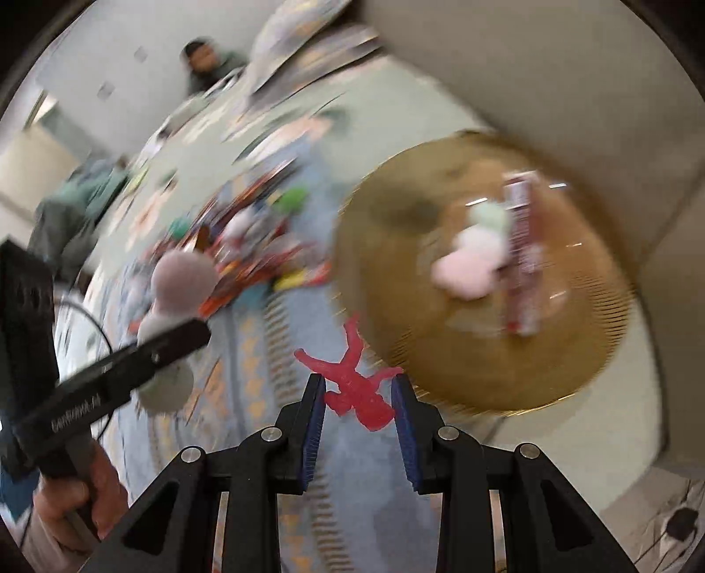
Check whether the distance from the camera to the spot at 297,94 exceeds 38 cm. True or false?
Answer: True
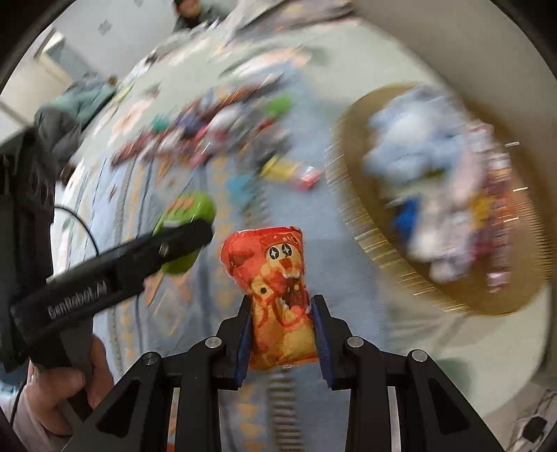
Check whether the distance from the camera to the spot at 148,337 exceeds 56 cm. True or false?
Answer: False
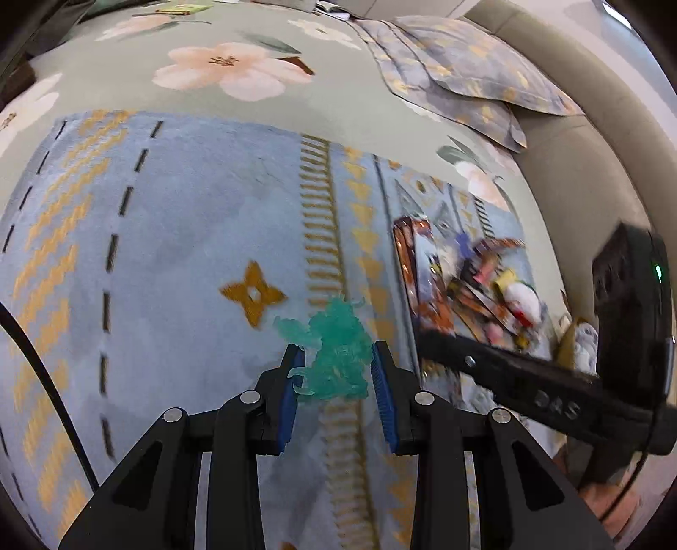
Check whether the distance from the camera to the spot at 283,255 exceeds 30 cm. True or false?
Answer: False
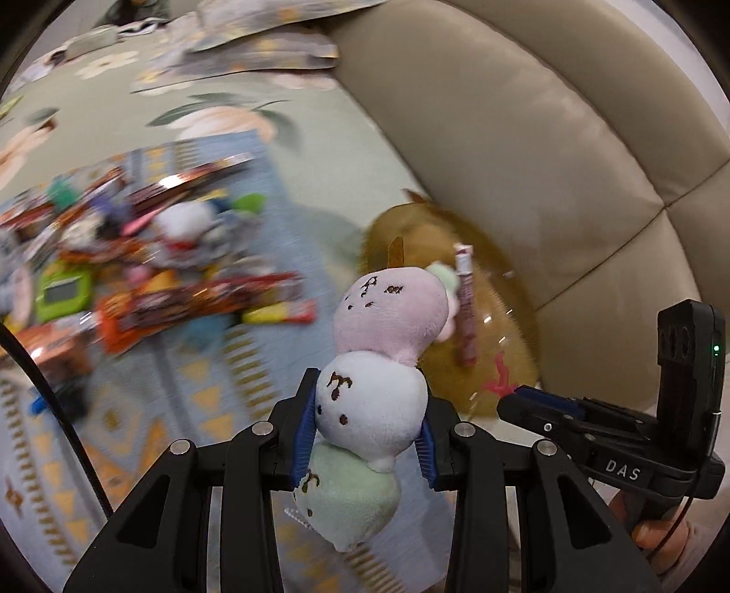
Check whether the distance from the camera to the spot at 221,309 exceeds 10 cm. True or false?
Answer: True
